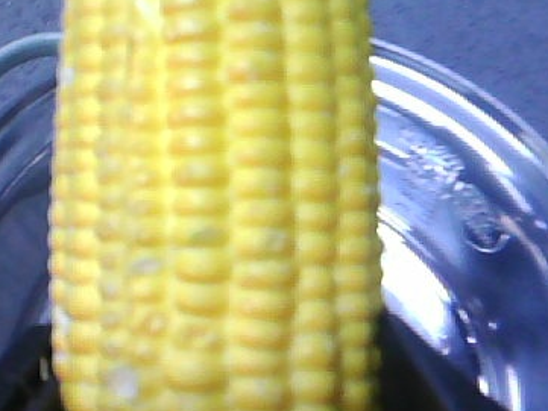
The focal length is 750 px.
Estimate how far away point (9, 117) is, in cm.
28.5
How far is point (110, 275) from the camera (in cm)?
8.7
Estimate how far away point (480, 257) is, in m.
0.29
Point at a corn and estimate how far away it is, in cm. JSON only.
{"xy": [216, 249], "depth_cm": 8.3}
